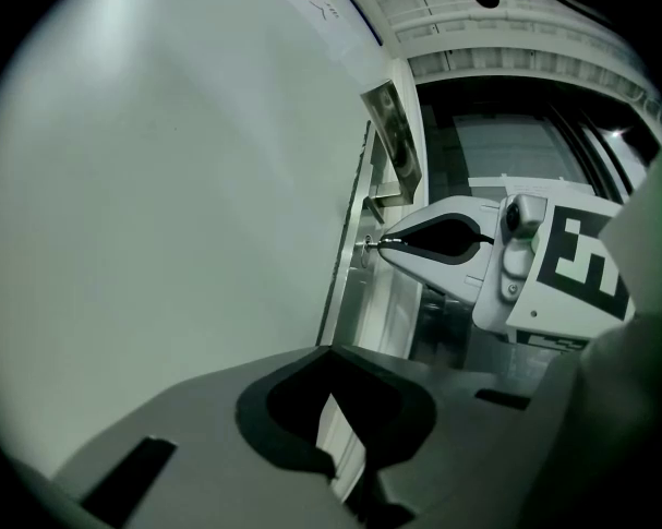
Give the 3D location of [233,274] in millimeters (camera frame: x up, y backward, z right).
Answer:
(-5, -84, -54)

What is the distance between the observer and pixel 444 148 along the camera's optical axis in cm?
60.6

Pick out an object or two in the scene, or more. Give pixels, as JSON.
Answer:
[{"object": "door", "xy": [176, 206]}]

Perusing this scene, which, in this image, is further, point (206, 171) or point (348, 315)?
point (348, 315)

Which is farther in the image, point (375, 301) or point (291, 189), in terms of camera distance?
point (375, 301)

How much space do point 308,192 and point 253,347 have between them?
4.76 inches

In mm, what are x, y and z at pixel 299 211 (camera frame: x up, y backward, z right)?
(41, -120, -24)

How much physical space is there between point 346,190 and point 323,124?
7.0 centimetres

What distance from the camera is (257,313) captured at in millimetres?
98

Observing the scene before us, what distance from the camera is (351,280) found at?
0.17m

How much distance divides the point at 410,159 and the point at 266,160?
0.401 feet

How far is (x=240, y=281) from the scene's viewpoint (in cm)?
8.8

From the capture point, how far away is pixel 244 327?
0.296 feet

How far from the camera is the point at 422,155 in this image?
334mm

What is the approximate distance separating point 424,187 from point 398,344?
12.65 inches

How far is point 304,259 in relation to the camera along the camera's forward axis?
129 mm

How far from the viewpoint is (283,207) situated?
10.8cm

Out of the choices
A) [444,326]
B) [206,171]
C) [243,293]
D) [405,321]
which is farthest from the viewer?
[444,326]
